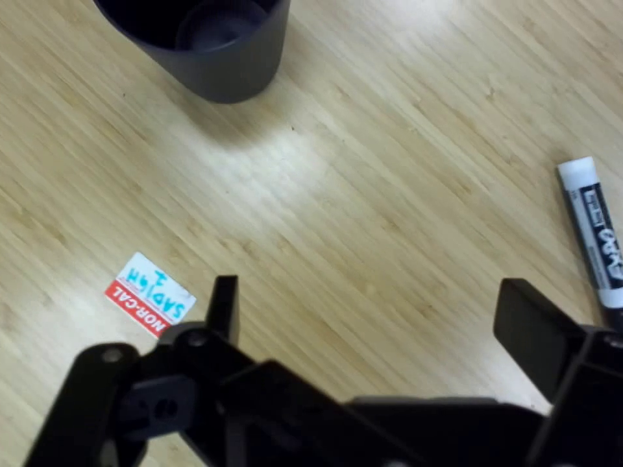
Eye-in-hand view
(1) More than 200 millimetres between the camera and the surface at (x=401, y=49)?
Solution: yes
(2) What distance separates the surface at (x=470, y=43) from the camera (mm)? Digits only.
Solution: 306
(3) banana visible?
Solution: no
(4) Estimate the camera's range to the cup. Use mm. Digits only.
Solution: 243
